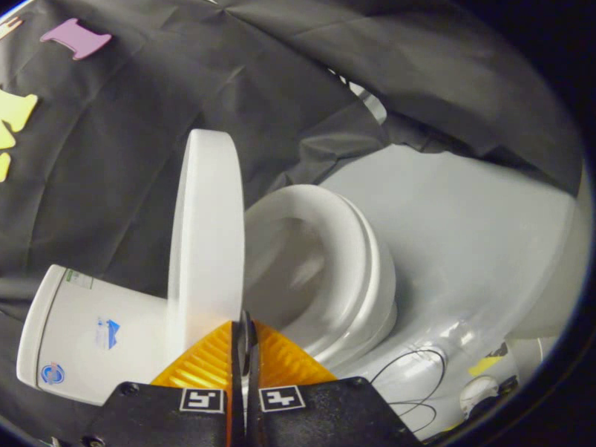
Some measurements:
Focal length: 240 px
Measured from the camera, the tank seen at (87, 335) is 26.5 cm away.
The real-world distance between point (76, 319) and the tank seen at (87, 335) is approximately 4.6 cm.
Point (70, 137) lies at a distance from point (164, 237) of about 64.8 cm.
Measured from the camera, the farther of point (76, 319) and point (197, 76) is point (197, 76).
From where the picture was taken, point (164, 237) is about 92.5 cm away.
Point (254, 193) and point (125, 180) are 54.8 cm apart.
